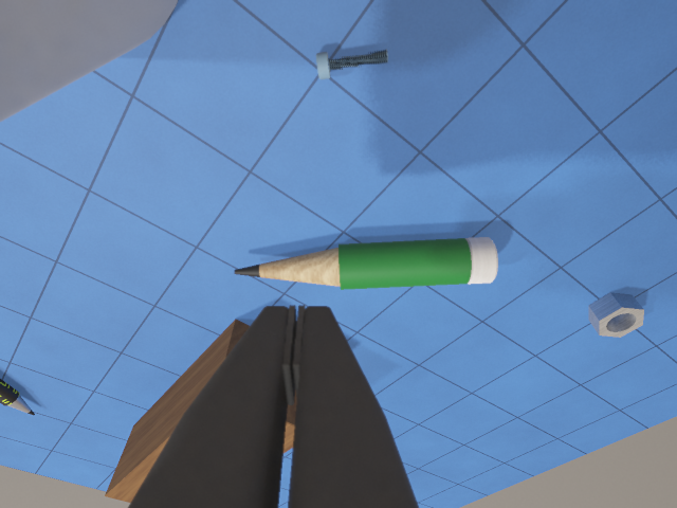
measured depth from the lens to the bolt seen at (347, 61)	12.2 centimetres.
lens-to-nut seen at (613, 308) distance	18.5 centimetres.
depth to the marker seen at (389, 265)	15.7 centimetres.
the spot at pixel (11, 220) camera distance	16.2 centimetres.
